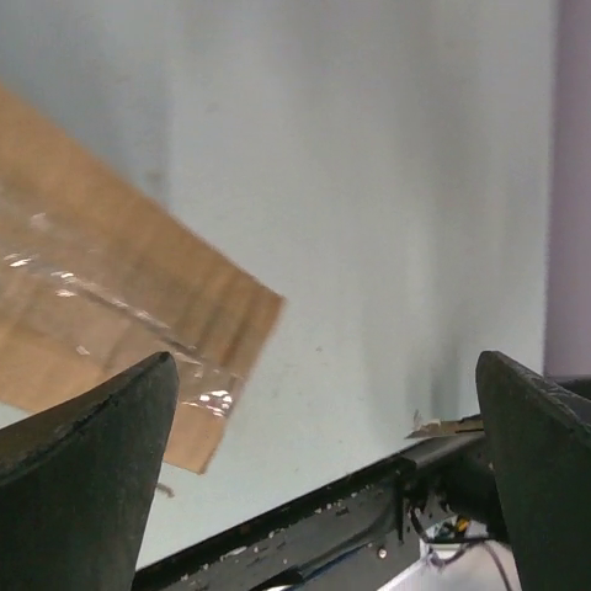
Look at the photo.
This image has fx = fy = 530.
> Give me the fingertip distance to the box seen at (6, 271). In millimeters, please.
Around 125 millimeters
